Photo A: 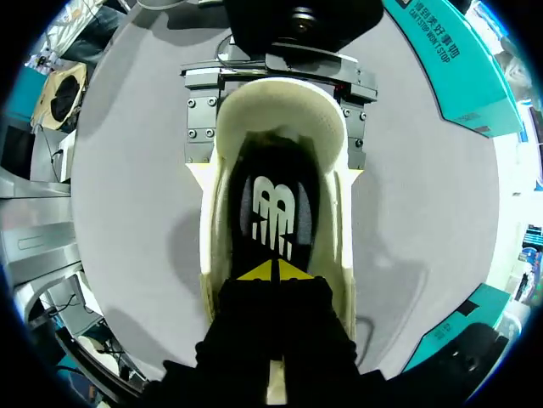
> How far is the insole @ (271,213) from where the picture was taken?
11.7 cm
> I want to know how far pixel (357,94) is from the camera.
9.4 cm
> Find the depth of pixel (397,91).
16.5 cm
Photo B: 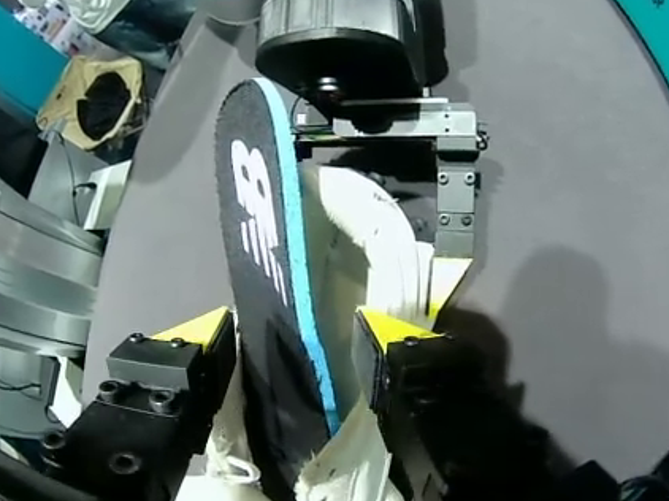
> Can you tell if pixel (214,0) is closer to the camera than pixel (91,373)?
Yep
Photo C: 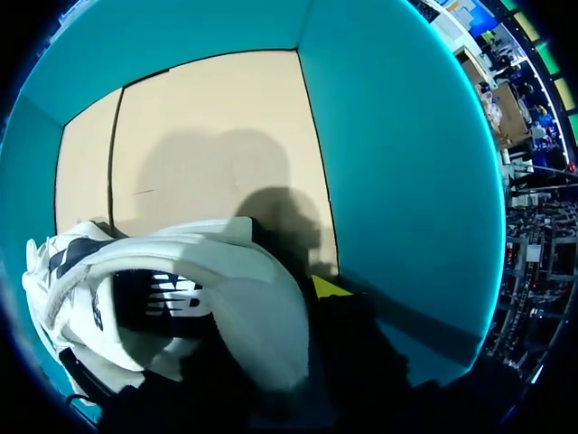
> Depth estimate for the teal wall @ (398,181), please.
7.5 cm
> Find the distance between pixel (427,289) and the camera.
6.1 cm
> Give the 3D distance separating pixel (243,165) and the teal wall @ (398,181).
11.6 cm
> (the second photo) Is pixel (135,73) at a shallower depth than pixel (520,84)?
Nope
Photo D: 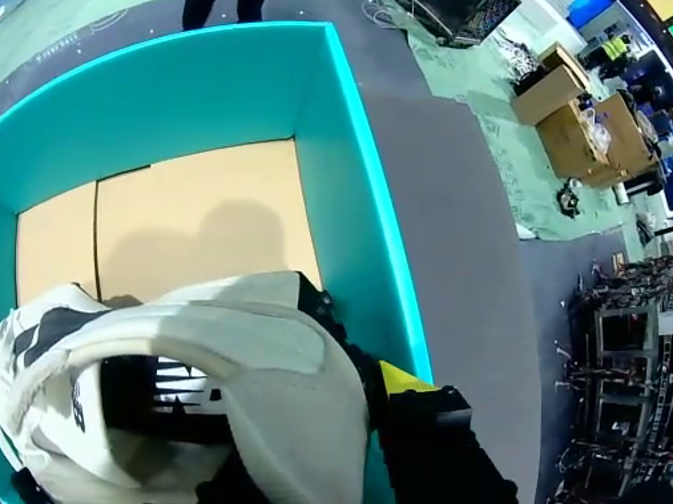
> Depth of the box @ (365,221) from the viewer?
13.3 cm
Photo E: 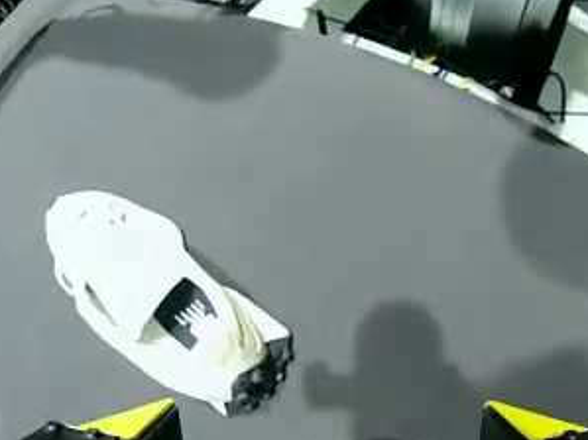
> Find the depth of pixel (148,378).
35.8 cm
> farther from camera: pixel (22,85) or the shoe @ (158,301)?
Pixel (22,85)
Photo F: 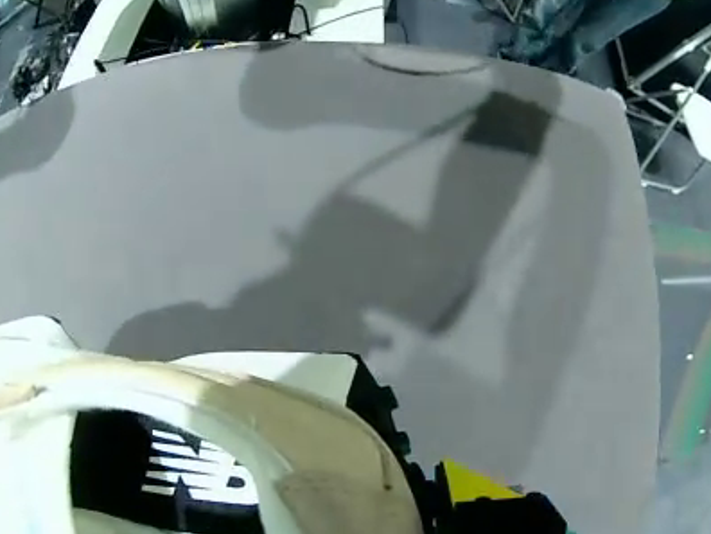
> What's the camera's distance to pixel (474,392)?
40.9 cm
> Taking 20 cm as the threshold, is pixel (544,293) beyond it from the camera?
Yep
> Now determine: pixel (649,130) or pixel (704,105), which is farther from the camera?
Pixel (649,130)
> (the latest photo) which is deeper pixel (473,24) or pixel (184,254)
Pixel (473,24)
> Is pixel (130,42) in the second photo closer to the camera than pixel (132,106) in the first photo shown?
Nope
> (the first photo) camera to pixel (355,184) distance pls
16.5 cm
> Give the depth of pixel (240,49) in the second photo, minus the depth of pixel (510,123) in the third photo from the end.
-117.3 cm
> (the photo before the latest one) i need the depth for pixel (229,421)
33.0 cm
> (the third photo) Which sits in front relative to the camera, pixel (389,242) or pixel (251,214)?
Pixel (389,242)
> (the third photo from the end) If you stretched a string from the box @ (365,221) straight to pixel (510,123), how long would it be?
203.7 cm
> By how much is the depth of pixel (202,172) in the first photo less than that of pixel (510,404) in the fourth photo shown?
16.7 cm
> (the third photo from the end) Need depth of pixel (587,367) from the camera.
117.2 cm
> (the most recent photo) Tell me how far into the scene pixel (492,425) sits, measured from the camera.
40.2 cm
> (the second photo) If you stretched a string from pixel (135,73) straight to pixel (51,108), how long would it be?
61.9 cm
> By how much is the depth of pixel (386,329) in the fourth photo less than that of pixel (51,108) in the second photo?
119.9 cm
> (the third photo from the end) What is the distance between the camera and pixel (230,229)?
23.0 cm
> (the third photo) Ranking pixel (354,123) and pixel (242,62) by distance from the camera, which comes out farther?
Pixel (242,62)
